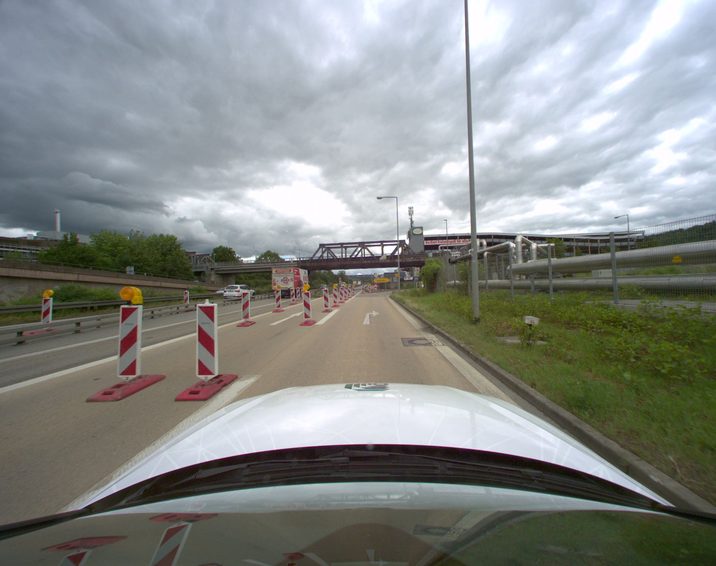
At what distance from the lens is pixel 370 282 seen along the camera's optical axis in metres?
42.9

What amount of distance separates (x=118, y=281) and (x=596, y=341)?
40662 mm

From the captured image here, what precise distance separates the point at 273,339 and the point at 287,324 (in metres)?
2.97

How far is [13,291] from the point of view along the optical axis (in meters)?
21.5

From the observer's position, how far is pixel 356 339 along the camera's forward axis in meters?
7.30

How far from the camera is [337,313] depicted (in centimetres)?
1391

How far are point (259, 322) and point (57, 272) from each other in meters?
27.0

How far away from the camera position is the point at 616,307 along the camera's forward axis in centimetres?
714

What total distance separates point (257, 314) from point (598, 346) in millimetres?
13495

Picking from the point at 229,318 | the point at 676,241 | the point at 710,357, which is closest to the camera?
the point at 710,357

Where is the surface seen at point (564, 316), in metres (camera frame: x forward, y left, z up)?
(7.48, -5.61, -0.96)

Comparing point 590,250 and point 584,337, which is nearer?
point 584,337

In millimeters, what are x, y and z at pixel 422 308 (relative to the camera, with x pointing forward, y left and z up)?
(13334, -2977, -1349)

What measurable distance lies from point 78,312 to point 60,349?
11296 mm

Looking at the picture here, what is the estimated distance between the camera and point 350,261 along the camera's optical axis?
2518 inches

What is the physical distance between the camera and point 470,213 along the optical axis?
8.62 metres

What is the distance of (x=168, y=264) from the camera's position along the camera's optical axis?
5307 centimetres

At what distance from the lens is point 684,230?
6.76 meters

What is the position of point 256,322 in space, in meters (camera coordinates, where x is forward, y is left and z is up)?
(10.99, 4.39, -1.67)

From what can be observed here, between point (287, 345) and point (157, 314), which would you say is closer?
point (287, 345)

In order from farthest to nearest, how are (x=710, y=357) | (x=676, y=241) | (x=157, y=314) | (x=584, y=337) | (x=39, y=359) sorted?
(x=157, y=314) > (x=676, y=241) > (x=39, y=359) > (x=584, y=337) > (x=710, y=357)

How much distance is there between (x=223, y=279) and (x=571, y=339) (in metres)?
78.9

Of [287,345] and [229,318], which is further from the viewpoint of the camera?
[229,318]
